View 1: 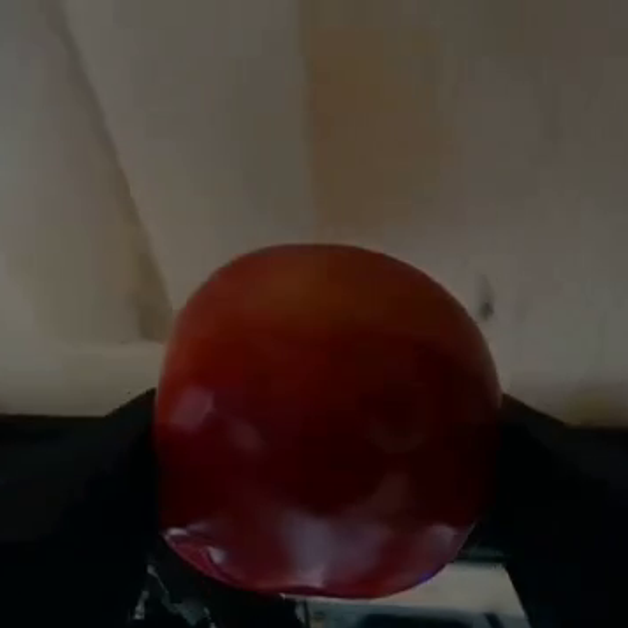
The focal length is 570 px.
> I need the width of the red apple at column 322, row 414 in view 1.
5.1cm
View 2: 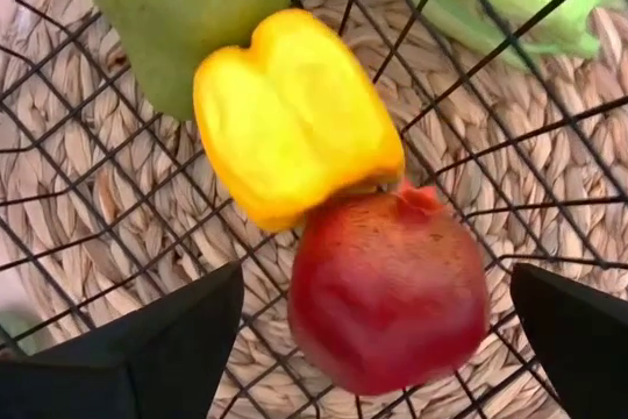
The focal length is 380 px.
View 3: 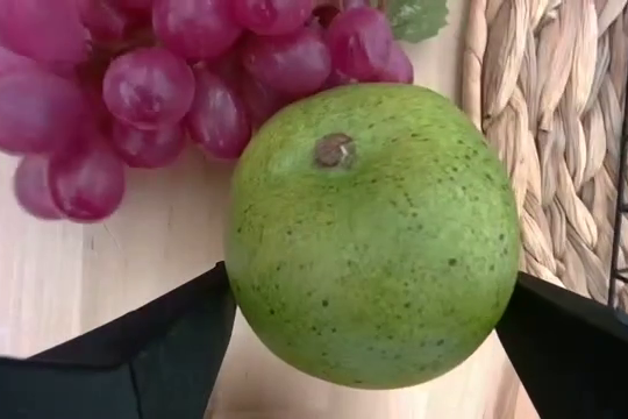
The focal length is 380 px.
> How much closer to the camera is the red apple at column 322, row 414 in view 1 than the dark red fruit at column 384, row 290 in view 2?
3.6cm
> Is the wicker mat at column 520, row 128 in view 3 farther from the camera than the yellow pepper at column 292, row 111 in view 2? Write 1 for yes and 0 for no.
1
